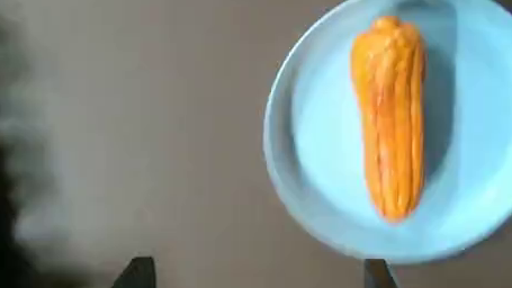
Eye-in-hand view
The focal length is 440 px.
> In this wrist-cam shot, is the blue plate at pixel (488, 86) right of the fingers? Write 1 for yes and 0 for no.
1
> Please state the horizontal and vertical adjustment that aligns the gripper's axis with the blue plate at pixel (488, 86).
right by 142 mm, then up by 59 mm
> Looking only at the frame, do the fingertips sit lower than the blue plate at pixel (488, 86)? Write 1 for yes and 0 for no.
1
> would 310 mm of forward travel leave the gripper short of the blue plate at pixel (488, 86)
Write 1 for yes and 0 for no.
0
